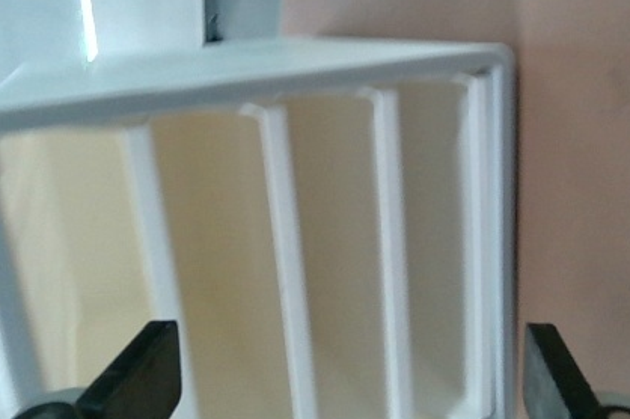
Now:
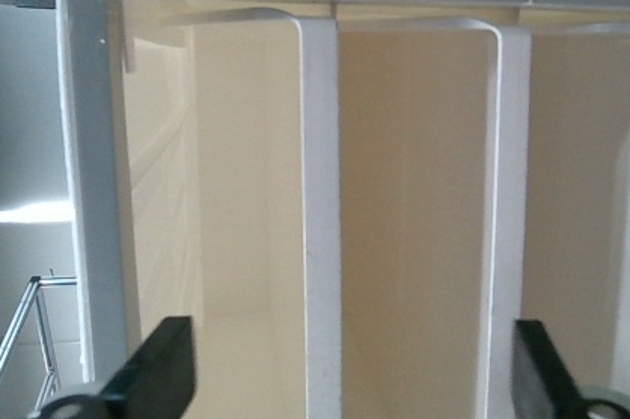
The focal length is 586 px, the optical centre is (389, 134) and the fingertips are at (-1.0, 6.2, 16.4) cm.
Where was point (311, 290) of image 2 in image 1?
[158, 297]
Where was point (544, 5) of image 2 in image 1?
[290, 93]
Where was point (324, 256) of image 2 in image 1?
[164, 274]
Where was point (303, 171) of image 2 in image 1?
[139, 225]
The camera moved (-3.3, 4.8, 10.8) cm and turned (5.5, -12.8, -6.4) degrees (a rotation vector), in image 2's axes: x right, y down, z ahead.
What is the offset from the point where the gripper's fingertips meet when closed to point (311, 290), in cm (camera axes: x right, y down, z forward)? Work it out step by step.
Same point in image 1: (158, 297)
Lens distortion: small
With the camera's turn undone = (158, 297) rotated by (-5.5, 12.8, 6.4) degrees = (276, 328)
Disparity in y = 328 − 290 = 38 px
Pixels from centre = 328 − 134 = 194 px
Depth = (focal length × move down − pixels from centre × move ahead) / disparity = (586 × 4.8 − 194 × 10.8) / 38 = (2812.8 − 2095.2) / 38 = 717.6 / 38 = 18.9 cm
Right of the camera = (x − centre x) × depth / focal length = (311 − 389) × 18.9 / 586 = -2.5 cm
Down from the camera = (y − centre y) × depth / focal length = (290 − 134) × 18.9 / 586 = 5.0 cm
From the fingertips = (right, down, depth) − fingertips = (-2.5, 5.0, 18.9) − (-1.0, 6.2, 16.4) = (-1.5, -1.2, 2.5) cm
Between the fingers? no
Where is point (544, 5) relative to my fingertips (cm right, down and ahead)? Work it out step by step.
Same point in image 1: (290, 93)
Lens distortion: small
With the camera's turn undone = (290, 93) rotated by (-5.5, 12.8, 6.4) degrees = (424, 146)
Disparity in y = 146 − 5 = 141 px
Pixels from centre = 146 − 134 = 12 px
Depth = (focal length × move down − pixels from centre × move ahead) / disparity = (586 × 4.8 − 12 × 10.8) / 141 = (2812.8 − 129.6) / 141 = 2683.2 / 141 = 19.0 cm
Right of the camera = (x − centre x) × depth / focal length = (544 − 389) × 19.0 / 586 = 5.0 cm
Down from the camera = (y − centre y) × depth / focal length = (5 − 134) × 19.0 / 586 = -4.2 cm
From the fingertips = (right, down, depth) − fingertips = (5.0, -4.2, 19.0) − (-1.0, 6.2, 16.4) = (6.0, -10.4, 2.6) cm
Between the fingers? no
